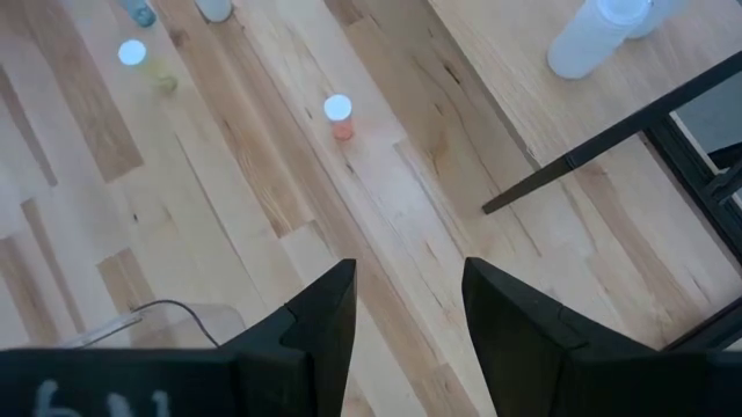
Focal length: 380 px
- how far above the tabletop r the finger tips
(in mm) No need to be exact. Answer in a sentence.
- The drop is 283 millimetres.
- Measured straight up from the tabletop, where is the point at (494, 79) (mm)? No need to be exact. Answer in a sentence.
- Its height is 148 millimetres.
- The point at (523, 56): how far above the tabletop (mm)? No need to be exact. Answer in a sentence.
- It's 149 millimetres up.
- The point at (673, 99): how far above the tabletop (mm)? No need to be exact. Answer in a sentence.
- It's 180 millimetres up.
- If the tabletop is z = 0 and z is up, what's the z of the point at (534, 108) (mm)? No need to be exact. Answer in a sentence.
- It's 149 millimetres up.
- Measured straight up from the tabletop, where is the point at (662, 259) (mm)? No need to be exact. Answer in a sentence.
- It's 0 millimetres up.
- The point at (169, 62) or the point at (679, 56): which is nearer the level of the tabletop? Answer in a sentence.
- It's the point at (169, 62).
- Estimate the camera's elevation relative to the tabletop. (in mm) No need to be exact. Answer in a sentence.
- The camera is at 394 millimetres.
